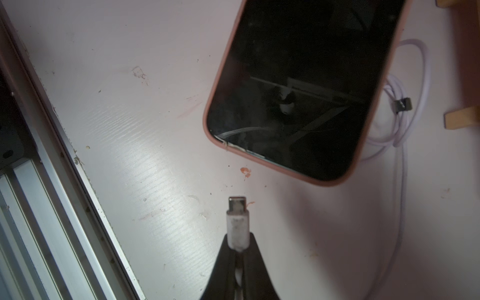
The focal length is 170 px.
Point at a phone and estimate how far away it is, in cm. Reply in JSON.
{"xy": [295, 93], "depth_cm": 8.0}
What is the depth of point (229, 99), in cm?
8.5
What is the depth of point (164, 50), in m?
0.207
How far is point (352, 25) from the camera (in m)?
0.078
